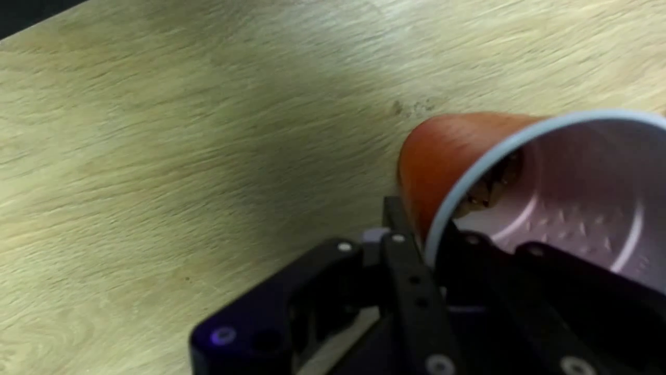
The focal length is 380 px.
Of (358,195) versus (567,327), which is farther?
(358,195)

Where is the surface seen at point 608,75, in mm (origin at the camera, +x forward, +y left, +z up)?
(226, -161, 67)

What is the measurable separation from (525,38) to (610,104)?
69mm

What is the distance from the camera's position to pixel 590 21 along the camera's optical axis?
217mm

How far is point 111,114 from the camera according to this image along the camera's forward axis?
21.9cm

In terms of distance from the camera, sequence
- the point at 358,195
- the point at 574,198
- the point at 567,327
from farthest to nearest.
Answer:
the point at 358,195
the point at 574,198
the point at 567,327

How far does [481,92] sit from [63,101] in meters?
0.240

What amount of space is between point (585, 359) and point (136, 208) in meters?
0.239

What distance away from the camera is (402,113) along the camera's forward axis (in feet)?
0.744

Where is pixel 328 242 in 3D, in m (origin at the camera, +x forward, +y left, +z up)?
(0.122, 0.002, -0.017)

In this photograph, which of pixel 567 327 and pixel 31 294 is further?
pixel 31 294

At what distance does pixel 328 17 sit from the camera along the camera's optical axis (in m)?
0.209

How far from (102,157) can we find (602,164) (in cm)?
26.2

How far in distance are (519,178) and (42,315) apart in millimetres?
319

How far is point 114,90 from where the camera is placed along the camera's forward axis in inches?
8.47

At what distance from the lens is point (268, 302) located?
3.79 inches

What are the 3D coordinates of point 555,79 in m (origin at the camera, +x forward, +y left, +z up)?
(0.225, -0.130, 0.064)

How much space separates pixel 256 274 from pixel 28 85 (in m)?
0.170

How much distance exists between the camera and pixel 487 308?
0.316 feet

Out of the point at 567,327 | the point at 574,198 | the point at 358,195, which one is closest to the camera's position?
the point at 567,327

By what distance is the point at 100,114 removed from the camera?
0.219 metres

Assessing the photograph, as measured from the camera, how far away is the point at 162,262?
249 mm
